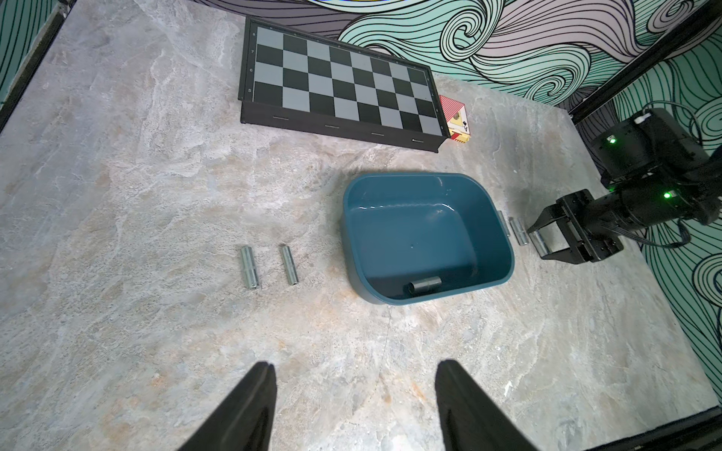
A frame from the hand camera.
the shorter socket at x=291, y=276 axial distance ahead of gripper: 18.7cm
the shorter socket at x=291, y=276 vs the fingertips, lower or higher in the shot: higher
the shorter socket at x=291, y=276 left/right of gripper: left
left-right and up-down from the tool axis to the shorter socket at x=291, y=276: left by 7.9cm; down by 9.9cm
